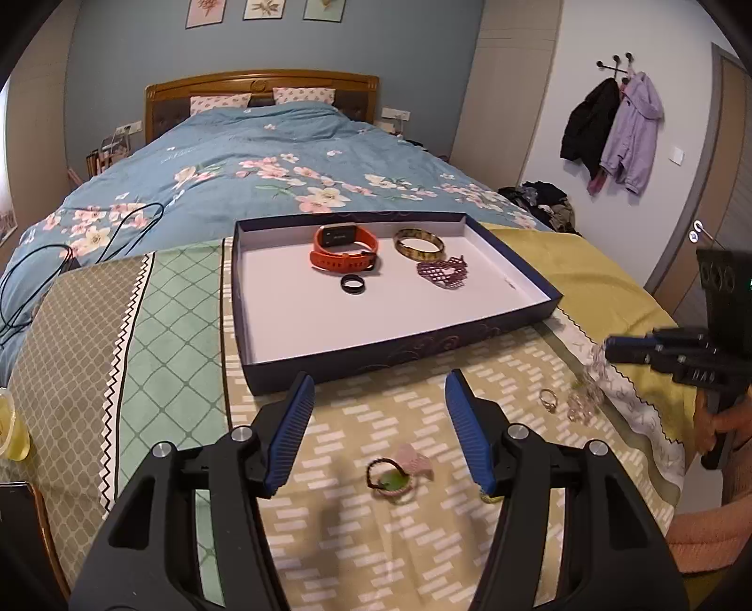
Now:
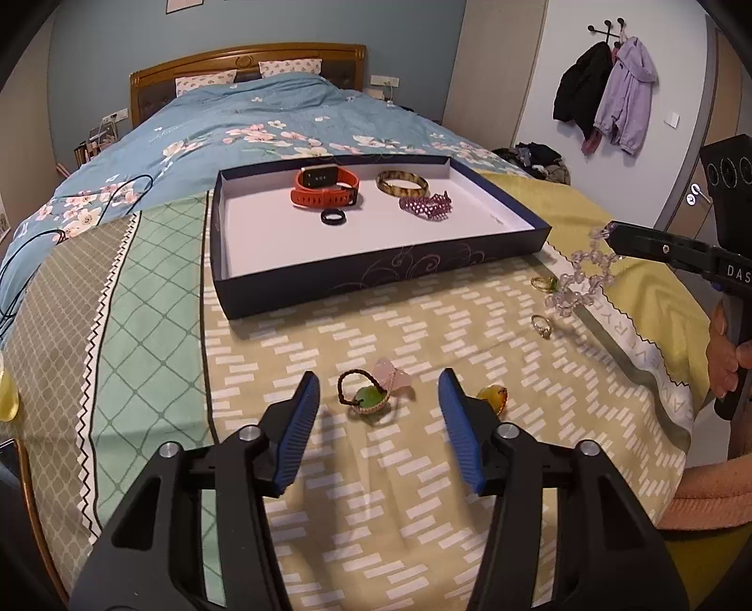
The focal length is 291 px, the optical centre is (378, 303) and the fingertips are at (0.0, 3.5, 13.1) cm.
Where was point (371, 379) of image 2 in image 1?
[395, 464]
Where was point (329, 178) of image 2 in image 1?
[348, 237]
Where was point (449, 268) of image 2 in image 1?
[465, 343]
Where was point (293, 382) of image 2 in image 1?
[321, 464]
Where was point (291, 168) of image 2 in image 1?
[310, 223]
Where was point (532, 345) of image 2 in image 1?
[539, 420]
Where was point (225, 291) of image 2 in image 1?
[252, 373]
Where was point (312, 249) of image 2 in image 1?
[333, 322]
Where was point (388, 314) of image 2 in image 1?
[409, 395]
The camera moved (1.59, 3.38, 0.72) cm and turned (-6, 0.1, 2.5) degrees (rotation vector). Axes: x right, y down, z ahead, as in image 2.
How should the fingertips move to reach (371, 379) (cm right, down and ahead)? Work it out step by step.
Same point in image 1: (395, 464)
Lens distortion: too large to triangulate
Estimated depth ≈ 14.5 cm
Right of the camera = (x - centre x) × depth / focal length = (371 - 378) × 14.5 / 291 = -0.3 cm
Down from the camera = (y - centre y) × depth / focal length = (379 - 303) × 14.5 / 291 = 3.8 cm
Offset = (right, down, depth) - fingertips = (-0.3, 3.8, 14.5) - (0.0, 3.5, 13.1) = (-0.3, 0.3, 1.4) cm
Between the fingers? maybe
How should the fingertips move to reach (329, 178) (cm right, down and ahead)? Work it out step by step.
Same point in image 1: (348, 237)
Lens distortion: too large to triangulate
Estimated depth ≈ 29.1 cm
Right of the camera ≈ -5.3 cm
Down from the camera ≈ -13.5 cm
Offset = (right, down, depth) - fingertips = (-5.3, -13.5, 29.1) - (0.0, 3.5, 13.1) = (-5.3, -17.0, 16.0) cm
Between the fingers? no
